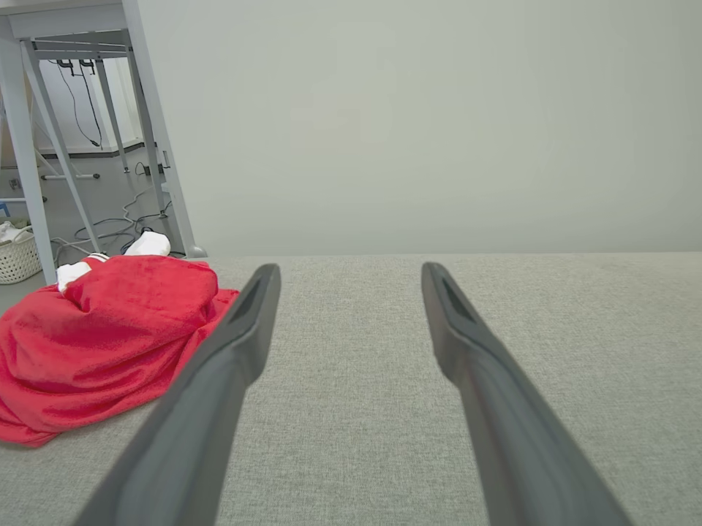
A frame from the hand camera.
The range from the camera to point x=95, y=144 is 2.31 m.
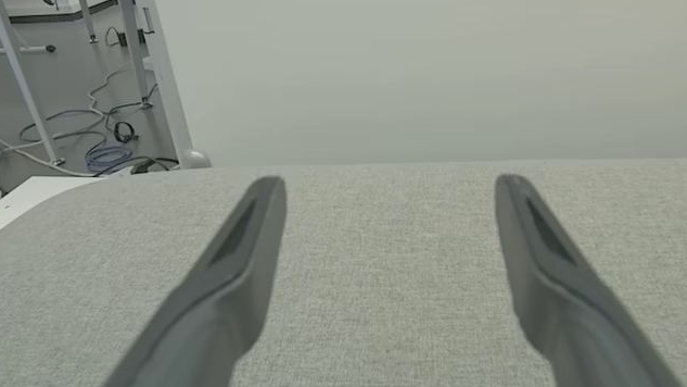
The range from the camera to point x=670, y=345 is 0.26 m.
